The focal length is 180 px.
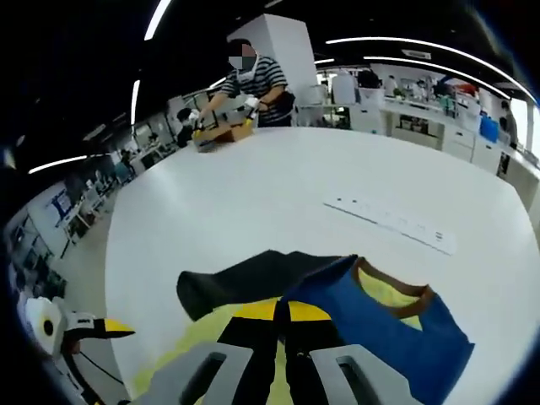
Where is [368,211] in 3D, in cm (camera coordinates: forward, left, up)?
(32.8, -18.0, 1.2)

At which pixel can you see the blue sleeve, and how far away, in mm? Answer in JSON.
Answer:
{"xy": [380, 337], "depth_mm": 138}

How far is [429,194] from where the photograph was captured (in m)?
0.320

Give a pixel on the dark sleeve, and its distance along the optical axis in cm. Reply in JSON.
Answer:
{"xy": [245, 277], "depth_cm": 27.0}

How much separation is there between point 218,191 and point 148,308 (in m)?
0.381

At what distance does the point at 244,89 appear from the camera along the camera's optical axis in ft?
3.550

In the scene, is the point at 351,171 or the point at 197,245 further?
the point at 351,171

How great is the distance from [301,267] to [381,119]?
2151mm

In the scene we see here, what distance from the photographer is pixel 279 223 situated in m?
0.357

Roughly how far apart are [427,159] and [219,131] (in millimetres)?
1072

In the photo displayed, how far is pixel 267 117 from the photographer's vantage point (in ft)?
3.914

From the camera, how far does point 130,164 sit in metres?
3.532

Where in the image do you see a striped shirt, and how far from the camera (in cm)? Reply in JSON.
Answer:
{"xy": [253, 84], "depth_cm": 103.8}

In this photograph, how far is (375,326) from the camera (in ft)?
0.497

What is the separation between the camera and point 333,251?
27.8 cm

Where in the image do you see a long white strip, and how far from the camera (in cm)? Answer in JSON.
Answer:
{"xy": [392, 224], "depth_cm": 28.8}

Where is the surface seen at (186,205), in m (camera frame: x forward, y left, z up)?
(0.505, 0.290, 0.037)

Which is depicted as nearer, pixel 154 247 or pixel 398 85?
pixel 154 247

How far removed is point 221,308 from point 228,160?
65.2 cm

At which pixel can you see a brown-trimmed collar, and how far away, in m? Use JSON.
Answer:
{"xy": [396, 287], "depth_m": 0.196}

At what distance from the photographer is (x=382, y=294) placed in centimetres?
19.5

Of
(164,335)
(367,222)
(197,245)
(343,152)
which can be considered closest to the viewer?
(164,335)

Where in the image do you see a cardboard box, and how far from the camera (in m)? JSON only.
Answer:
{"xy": [221, 131], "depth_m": 0.961}
